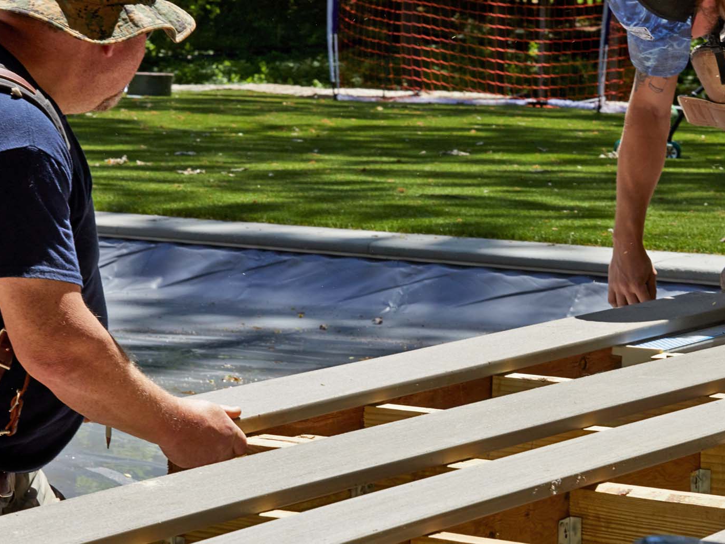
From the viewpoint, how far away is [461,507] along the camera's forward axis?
2.04 metres

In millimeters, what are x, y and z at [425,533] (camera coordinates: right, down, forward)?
(103, 430, 2005)

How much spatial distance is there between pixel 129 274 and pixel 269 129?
24.0ft

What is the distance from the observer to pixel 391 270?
20.2 feet

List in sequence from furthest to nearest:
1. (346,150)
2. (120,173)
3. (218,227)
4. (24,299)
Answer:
(346,150), (120,173), (218,227), (24,299)

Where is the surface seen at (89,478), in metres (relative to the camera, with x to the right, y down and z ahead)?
(-0.83, 0.63, 3.75)

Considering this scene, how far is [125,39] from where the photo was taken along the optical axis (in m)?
2.24

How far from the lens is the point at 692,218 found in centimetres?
755

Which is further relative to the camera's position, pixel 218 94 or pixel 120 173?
pixel 218 94

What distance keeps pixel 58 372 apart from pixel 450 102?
16.1 metres

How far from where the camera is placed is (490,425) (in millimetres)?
2496

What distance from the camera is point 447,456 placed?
237 cm

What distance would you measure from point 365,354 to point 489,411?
2.43 m

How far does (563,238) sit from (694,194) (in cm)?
244

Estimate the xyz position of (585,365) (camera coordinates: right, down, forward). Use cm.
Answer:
(64, 27, 347)

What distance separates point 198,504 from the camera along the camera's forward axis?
2.06 m

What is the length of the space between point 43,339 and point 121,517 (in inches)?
12.9

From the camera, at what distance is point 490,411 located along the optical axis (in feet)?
8.55

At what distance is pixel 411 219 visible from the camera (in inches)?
292

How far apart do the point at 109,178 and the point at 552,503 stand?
24.6 feet

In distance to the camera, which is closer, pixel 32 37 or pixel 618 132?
pixel 32 37

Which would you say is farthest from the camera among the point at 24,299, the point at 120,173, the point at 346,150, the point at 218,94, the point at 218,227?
the point at 218,94

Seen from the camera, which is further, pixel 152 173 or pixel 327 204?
pixel 152 173
